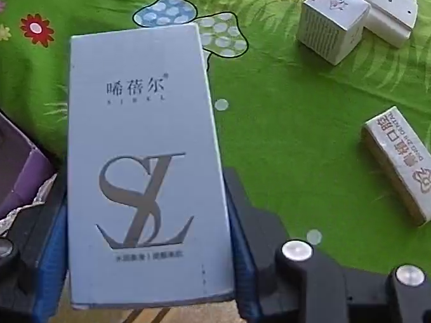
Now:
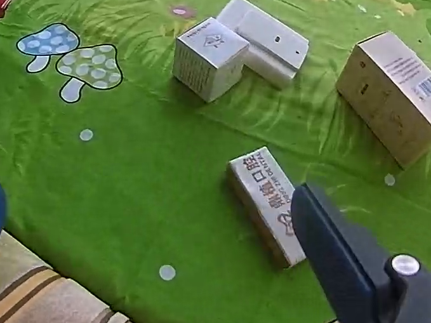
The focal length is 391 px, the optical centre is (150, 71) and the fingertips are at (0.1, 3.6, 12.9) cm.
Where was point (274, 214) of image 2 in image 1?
[409, 172]
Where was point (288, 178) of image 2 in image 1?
[418, 137]
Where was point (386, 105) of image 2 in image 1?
out of view
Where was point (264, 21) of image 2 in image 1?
out of view
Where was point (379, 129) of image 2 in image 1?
out of view
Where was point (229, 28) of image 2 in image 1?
out of view
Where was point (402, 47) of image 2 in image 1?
out of view
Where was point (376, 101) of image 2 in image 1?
out of view
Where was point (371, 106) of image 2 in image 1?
out of view
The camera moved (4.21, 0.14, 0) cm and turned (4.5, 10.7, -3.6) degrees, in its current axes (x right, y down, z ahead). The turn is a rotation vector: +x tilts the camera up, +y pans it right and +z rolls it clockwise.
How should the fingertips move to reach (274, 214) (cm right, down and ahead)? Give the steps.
Match in image 1: (409, 172)
Lens distortion: too large to triangulate
Estimated depth ≈ 21.7 cm
Right of the camera ≈ 7.5 cm
Down from the camera ≈ 8.6 cm
From the fingertips = (right, down, depth) - fingertips = (7.5, 8.6, 21.7) - (0.1, 3.6, 12.9) = (7.4, 5.0, 8.8) cm
Between the fingers? no
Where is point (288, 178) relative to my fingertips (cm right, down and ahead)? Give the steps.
Match in image 1: (418, 137)
Lens distortion: too large to triangulate
Estimated depth ≈ 23.5 cm
Right of the camera ≈ 9.0 cm
Down from the camera ≈ 6.9 cm
From the fingertips = (right, down, depth) - fingertips = (9.0, 6.9, 23.5) - (0.1, 3.6, 12.9) = (8.9, 3.3, 10.6) cm
Between the fingers? no
